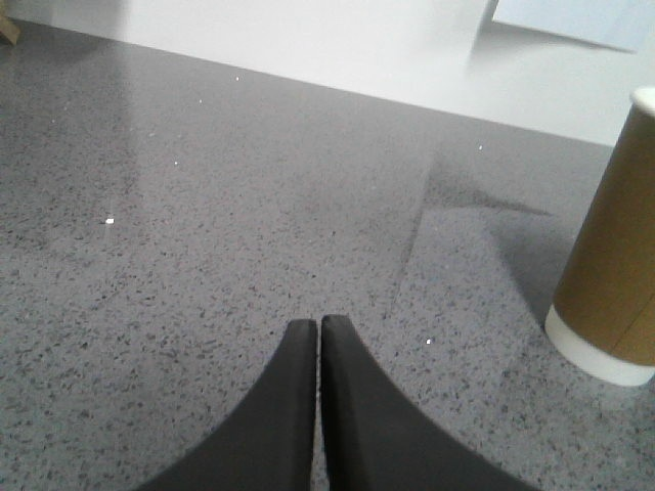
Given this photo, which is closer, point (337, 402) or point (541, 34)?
point (337, 402)

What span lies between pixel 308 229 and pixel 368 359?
22.6cm

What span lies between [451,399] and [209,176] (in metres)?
0.221

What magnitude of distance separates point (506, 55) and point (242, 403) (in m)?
0.626

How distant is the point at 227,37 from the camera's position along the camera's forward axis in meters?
0.622

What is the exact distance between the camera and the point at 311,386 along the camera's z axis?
0.088m

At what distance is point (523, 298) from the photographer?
298mm

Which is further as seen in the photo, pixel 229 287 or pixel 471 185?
pixel 471 185

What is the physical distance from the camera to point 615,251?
23.2cm

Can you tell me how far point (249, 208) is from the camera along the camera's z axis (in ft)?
1.082

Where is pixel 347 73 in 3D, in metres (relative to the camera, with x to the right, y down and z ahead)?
(0.043, -0.187, 0.634)

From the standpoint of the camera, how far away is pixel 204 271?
0.872 ft

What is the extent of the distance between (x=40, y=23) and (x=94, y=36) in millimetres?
65

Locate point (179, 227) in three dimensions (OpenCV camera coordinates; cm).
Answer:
(-7.9, 0.3, 29.8)

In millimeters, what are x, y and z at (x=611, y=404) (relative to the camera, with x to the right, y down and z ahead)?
(140, 86, 237)

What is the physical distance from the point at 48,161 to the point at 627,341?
35.7cm

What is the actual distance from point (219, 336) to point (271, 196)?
13.8 centimetres

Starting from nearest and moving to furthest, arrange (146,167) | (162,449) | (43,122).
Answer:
(162,449) < (146,167) < (43,122)

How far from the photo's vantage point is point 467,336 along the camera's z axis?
0.262 meters

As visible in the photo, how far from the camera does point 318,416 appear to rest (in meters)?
0.176

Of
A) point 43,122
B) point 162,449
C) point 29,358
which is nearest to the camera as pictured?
point 162,449

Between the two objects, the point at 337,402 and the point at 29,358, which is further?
the point at 29,358

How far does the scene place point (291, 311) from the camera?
25.2 centimetres
